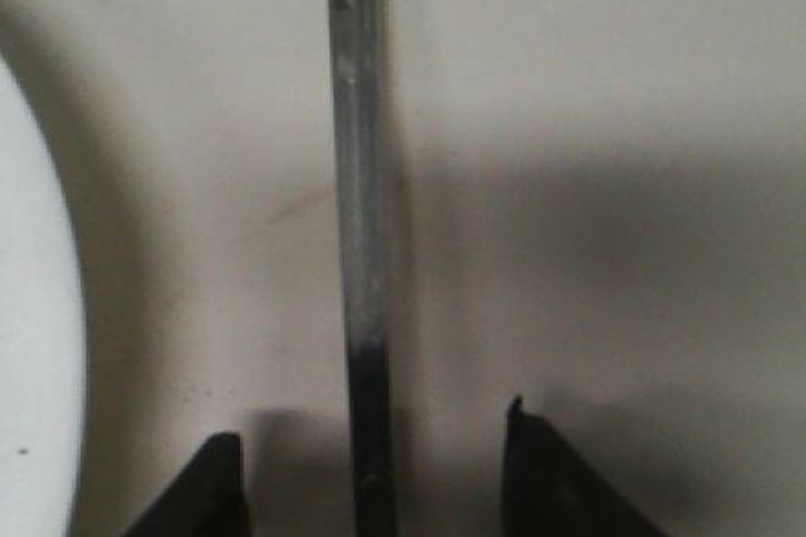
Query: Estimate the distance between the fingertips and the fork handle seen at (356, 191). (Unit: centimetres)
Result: Something like 4.9 cm.
